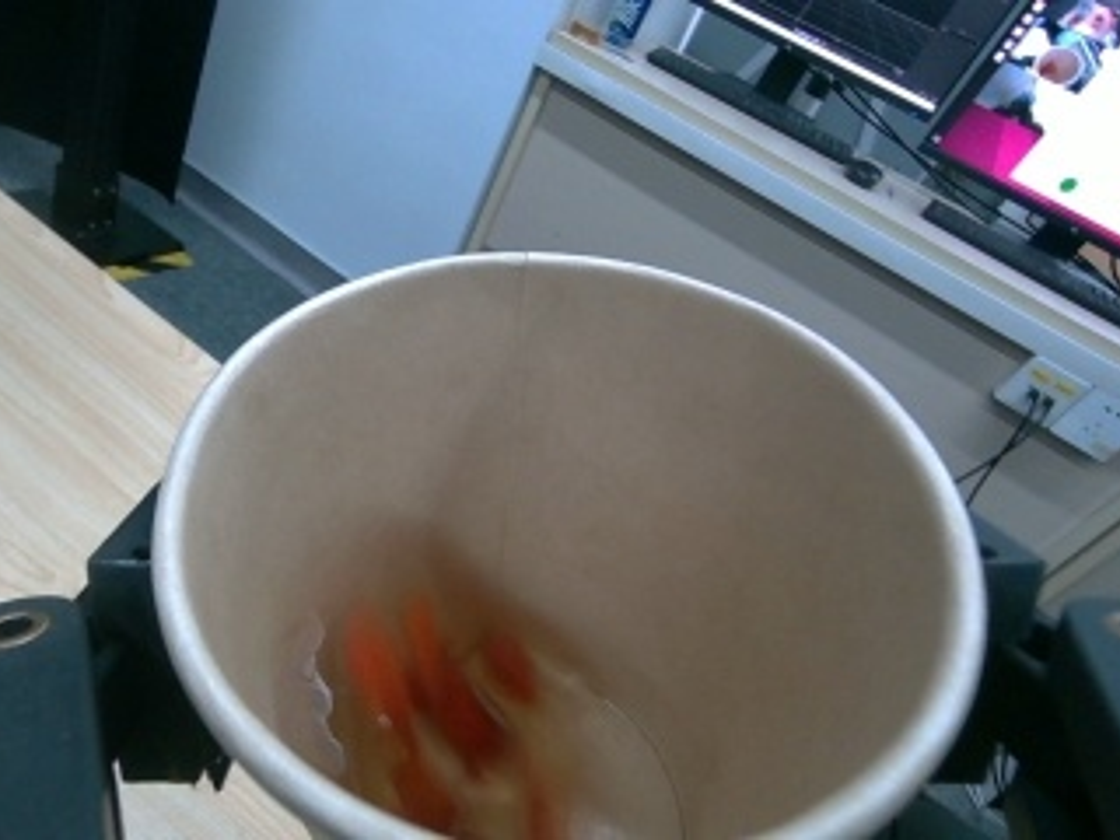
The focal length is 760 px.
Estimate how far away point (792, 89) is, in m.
1.60
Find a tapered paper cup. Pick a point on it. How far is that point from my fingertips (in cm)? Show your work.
Where the fingertips would meet: pixel (519, 464), depth ≈ 11.2 cm
Tapered paper cup: pixel (561, 540), depth ≈ 12.4 cm
Forward = object depth - fingertip depth = 12.4 - 11.2 = 1.2 cm
Right of the fingertips ≈ 0.8 cm
Down from the fingertips ≈ 1.3 cm
Total distance = √(forward² + right² + down²) = √(1.2² + 0.8² + 1.3²) = 1.9 cm
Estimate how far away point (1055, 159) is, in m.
1.31
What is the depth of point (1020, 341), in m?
1.12
